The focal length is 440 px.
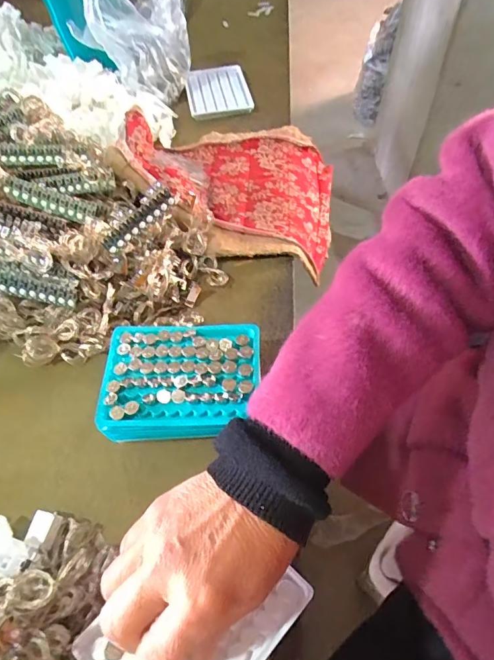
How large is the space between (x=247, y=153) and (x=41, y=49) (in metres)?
0.49

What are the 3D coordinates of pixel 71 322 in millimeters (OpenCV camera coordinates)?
(-175, -7, 441)

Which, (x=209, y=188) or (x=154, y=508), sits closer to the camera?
(x=154, y=508)

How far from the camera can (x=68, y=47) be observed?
731 mm

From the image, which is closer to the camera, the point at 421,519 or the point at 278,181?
the point at 421,519

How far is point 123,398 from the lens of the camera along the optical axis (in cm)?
36.4

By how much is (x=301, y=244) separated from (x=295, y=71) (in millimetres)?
1977

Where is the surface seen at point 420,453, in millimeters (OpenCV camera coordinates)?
(172, 122, 435)

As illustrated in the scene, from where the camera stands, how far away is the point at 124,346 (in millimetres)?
389

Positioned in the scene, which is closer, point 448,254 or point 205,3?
point 448,254

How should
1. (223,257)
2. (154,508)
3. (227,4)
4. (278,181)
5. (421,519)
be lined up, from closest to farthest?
(154,508)
(421,519)
(223,257)
(278,181)
(227,4)

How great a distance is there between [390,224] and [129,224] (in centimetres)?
25.4

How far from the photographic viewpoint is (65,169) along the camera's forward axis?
499 mm

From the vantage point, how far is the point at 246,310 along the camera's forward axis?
467 millimetres

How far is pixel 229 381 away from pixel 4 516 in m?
0.21

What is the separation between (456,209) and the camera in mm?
264

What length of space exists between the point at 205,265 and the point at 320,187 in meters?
0.21

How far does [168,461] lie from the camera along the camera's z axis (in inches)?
14.86

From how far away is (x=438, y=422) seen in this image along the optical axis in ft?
1.41

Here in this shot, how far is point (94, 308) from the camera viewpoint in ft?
1.48

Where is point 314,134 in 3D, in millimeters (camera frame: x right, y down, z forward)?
(283, -821, 1863)

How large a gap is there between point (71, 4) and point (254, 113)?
32.9 centimetres

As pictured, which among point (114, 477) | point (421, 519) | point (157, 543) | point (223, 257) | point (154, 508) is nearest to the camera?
point (157, 543)
